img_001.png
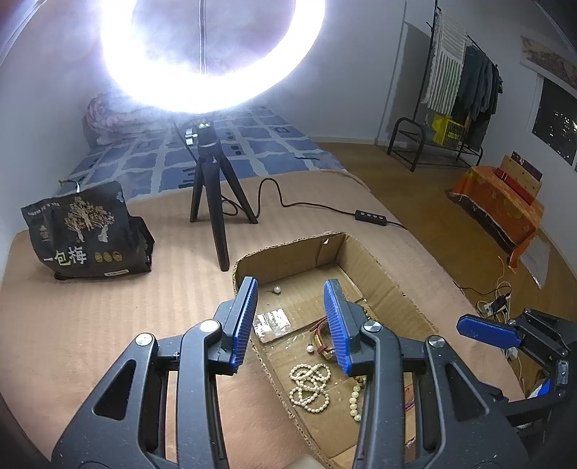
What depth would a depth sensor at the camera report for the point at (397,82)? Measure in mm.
1517mm
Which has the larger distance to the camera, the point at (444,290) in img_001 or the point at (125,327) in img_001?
the point at (444,290) in img_001
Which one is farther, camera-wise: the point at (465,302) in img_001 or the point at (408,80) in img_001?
the point at (408,80) in img_001
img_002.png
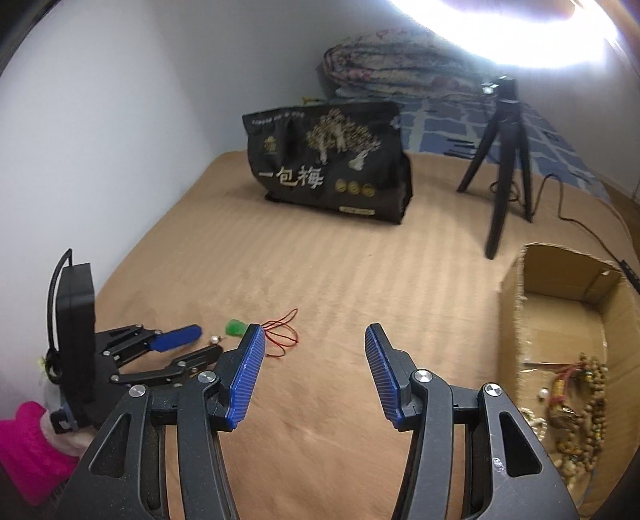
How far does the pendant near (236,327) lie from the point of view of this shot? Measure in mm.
244mm
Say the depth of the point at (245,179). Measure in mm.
469mm
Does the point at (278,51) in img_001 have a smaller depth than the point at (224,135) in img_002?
yes
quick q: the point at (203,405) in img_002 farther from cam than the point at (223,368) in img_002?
no
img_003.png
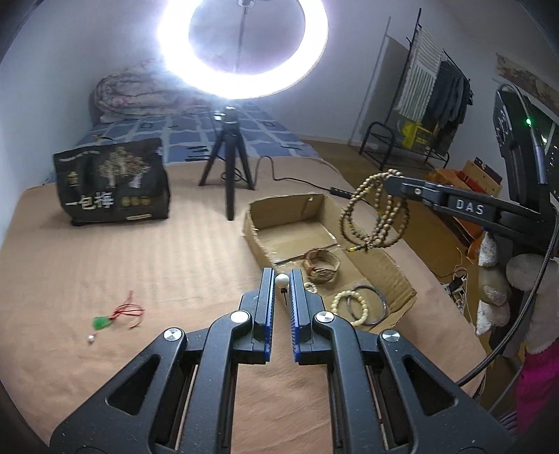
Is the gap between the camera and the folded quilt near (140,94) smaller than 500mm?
no
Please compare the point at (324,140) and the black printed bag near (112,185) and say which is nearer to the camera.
the black printed bag near (112,185)
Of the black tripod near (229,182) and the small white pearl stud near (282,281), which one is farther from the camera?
the black tripod
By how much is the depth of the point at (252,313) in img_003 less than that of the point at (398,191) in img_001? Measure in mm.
1179mm
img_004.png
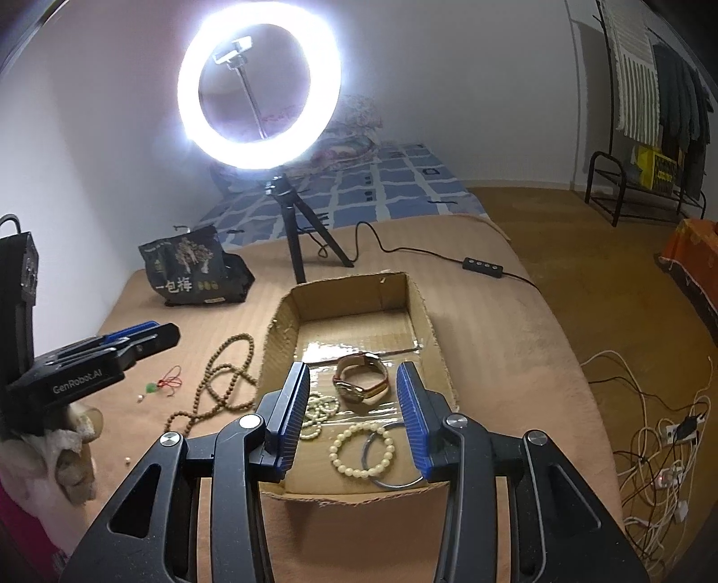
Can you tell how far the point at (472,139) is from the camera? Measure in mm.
1323mm
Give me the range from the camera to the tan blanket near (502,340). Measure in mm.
312mm
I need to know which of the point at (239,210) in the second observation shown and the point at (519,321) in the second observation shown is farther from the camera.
the point at (239,210) in the second observation shown
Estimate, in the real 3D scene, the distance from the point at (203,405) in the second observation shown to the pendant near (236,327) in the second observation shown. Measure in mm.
191mm
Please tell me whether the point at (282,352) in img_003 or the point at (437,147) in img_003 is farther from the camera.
the point at (437,147) in img_003
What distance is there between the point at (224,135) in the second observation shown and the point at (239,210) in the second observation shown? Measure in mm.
330mm
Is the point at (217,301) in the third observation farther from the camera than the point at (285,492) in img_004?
yes
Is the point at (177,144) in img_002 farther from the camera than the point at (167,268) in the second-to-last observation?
yes
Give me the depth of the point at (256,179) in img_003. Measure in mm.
520mm
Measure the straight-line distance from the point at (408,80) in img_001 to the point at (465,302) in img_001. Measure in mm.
2106mm
